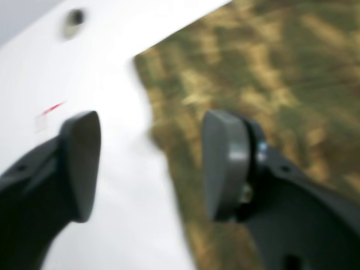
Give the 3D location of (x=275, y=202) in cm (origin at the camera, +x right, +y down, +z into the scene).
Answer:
(2.9, 2.1, 8.1)

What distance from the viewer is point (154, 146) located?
297 mm

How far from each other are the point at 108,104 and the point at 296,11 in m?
0.241

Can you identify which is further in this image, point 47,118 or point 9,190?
point 47,118

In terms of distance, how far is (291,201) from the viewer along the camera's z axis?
0.075 metres

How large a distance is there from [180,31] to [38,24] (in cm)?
34.4

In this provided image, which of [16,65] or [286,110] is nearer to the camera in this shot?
[286,110]

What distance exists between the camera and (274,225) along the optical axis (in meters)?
0.082

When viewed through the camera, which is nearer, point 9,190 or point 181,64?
point 9,190

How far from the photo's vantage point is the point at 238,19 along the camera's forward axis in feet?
0.994

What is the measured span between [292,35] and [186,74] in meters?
0.115

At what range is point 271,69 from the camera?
271 mm

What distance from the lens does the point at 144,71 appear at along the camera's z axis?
1.106ft

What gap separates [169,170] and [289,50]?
0.561ft

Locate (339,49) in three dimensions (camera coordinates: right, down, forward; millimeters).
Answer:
(143, -76, 248)

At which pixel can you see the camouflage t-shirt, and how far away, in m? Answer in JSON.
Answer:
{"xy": [316, 88], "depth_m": 0.245}

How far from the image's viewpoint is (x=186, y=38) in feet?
1.072

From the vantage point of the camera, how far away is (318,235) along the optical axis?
0.217ft
